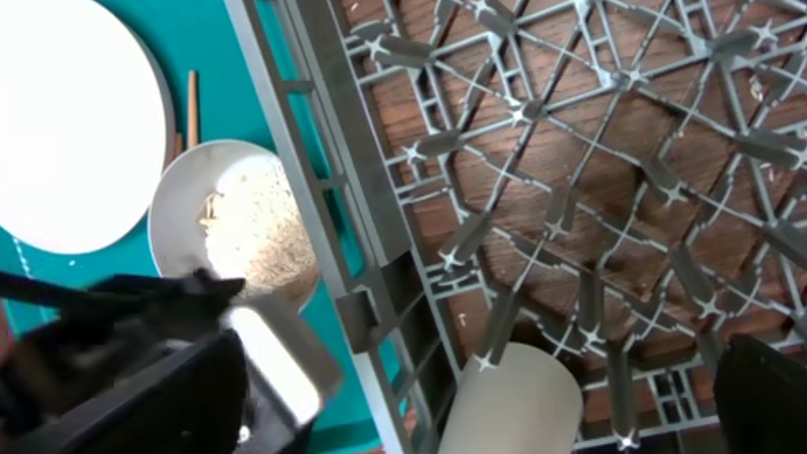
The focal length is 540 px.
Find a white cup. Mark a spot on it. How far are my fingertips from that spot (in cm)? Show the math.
Where the fingertips would meet: pixel (477, 361), depth ~ 9.5 cm
White cup: pixel (509, 405), depth ~ 27.6 cm
Ahead = object depth - fingertip depth = 27.6 - 9.5 = 18.1 cm
Right of the fingertips ~ 1.6 cm
Down from the fingertips ~ 9.0 cm
Distance = sqrt(ahead**2 + right**2 + down**2) = sqrt(18.1**2 + 1.6**2 + 9.0**2) = 20.3 cm
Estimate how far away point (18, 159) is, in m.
0.399
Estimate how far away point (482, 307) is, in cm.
34.4
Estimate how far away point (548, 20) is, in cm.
31.2
